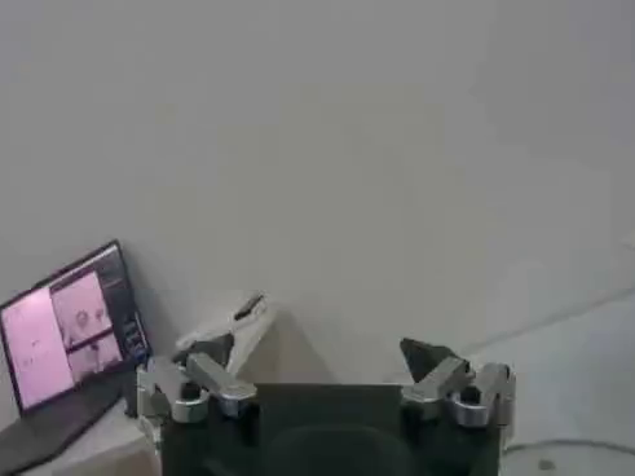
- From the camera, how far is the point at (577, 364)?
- The depth is 22.3 inches.
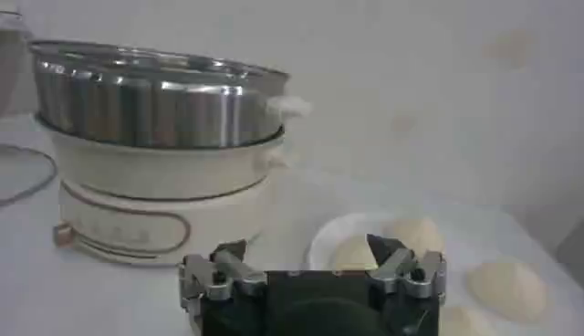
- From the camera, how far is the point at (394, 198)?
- The depth is 24.3 inches.
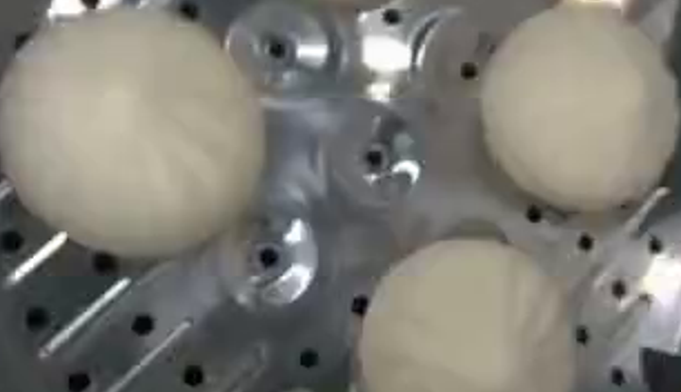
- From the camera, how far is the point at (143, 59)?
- The depth is 8.3 inches.
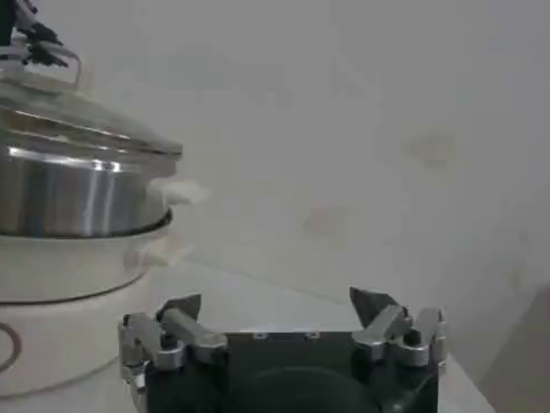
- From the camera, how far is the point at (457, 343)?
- The depth is 28.3 inches.
